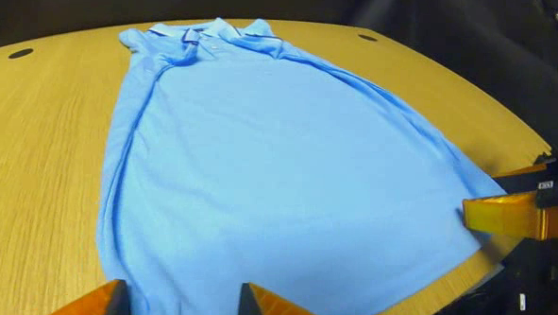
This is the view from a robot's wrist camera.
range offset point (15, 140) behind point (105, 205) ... 33 millimeters.
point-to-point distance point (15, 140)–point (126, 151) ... 120 millimeters.
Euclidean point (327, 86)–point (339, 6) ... 585 millimeters.
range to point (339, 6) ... 775 millimeters.
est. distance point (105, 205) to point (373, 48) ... 642 millimeters.
